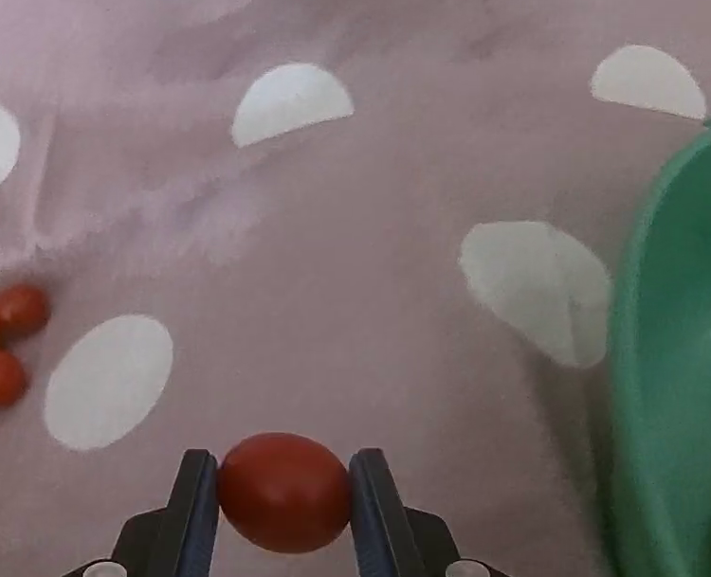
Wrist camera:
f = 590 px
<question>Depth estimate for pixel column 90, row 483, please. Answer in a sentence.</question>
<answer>It's 20.8 cm away.</answer>
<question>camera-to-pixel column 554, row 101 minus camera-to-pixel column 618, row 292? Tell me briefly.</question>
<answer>About 17.8 cm further away.</answer>
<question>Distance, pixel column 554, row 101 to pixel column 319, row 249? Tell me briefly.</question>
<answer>Close to 15.7 cm.</answer>
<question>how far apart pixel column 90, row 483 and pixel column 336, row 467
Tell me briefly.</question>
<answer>Looks like 14.3 cm.</answer>
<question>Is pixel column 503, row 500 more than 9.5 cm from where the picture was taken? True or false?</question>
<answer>True</answer>
